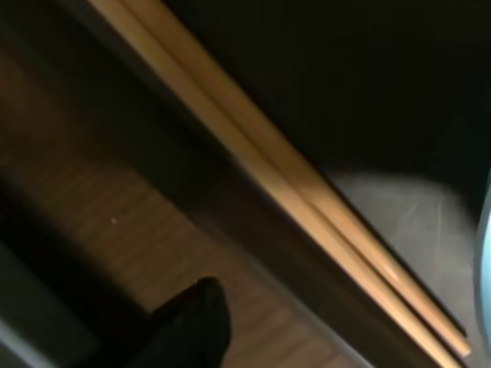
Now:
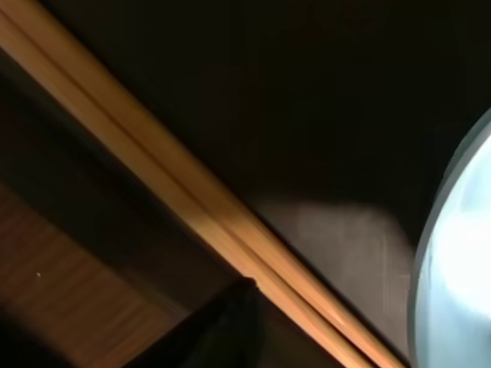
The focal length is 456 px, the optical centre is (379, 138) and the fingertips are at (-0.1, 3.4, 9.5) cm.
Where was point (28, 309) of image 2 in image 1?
[104, 251]
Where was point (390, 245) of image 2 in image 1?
[444, 209]
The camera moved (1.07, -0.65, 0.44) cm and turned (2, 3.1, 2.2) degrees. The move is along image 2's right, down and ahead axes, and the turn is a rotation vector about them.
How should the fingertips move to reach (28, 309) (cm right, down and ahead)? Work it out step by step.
Same point in image 1: (104, 251)
Lens distortion: small
Corrected for the turn = (104, 251) rotated by (-2, -3.1, -2.2) degrees = (71, 284)
Disparity in x = 71 - 28 = 43 px
Pixels from centre = 71 - 379 = -308 px
Depth = (focal length * move right - pixels from centre * move ahead) / disparity = (456 * 1.07 - (-308) * 0.44) / 43 = (487.92 - (-135.52)) / 43 = 623.44 / 43 = 14.5 cm
Right of the camera ~ -11.3 cm
Down from the camera ~ 5.5 cm
Offset = (right, down, depth) - fingertips = (-11.3, 5.5, 14.5) - (-0.1, 3.4, 9.5) = (-11.2, 2.1, 5.0) cm
Would the fingertips close on that exact spot? no
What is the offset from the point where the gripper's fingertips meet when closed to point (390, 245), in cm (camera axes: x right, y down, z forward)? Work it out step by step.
Same point in image 1: (444, 209)
Lens distortion: small
Corrected for the turn = (444, 209) rotated by (-2, -3.1, -2.2) degrees = (422, 223)
Disparity in x = 422 - 390 = 32 px
Pixels from centre = 422 - 379 = 43 px
Depth = (focal length * move right - pixels from centre * move ahead) / disparity = (456 * 1.07 - 43 * 0.44) / 32 = (487.92 - 18.92) / 32 = 469 / 32 = 14.7 cm
Right of the camera = (x - centre x) * depth / focal length = (390 - 379) * 14.7 / 456 = 0.4 cm
Down from the camera = (y - centre y) * depth / focal length = (245 - 138) * 14.7 / 456 = 3.4 cm
Offset = (right, down, depth) - fingertips = (0.4, 3.4, 14.7) - (-0.1, 3.4, 9.5) = (0.5, 0.0, 5.2) cm
Would the fingertips close on that exact spot? no
